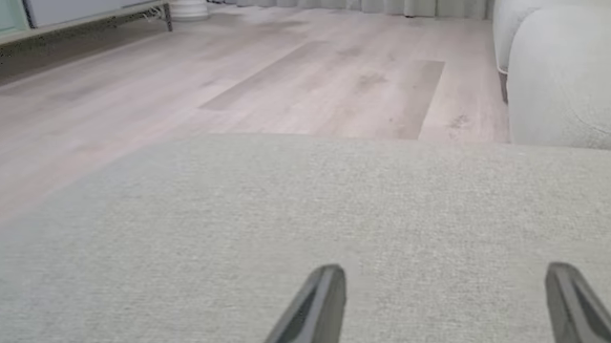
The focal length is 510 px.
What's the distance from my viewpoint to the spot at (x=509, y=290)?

I'd say 23.1 cm.

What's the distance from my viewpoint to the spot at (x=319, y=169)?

I'd say 39.5 cm.

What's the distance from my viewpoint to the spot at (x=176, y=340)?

I'd say 23.7 cm.

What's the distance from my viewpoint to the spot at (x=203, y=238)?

I'd say 31.3 cm.

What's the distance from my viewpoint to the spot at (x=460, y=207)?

I'd say 31.2 cm.

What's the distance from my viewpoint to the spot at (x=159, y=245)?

I'd say 31.4 cm.

